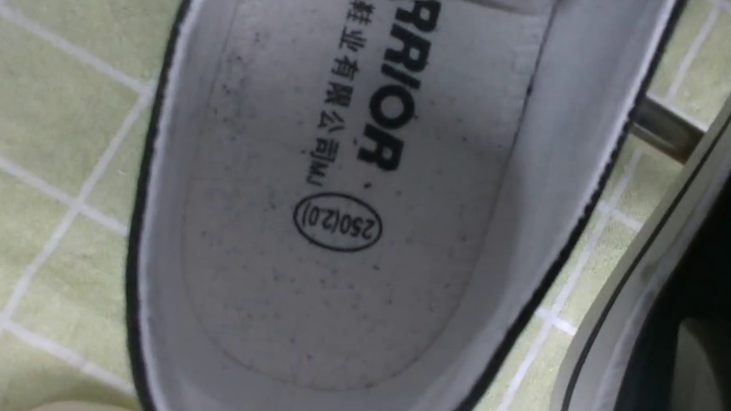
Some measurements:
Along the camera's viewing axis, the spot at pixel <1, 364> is 0.236 m out.
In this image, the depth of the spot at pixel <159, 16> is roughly 0.244 m.
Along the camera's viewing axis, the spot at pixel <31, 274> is 0.238 m out.
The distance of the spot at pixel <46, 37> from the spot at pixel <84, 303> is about 0.083 m.
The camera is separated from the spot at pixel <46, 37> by 0.242 m.
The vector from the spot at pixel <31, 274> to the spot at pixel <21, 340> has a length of 0.020 m.
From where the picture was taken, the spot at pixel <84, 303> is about 0.238 m away.
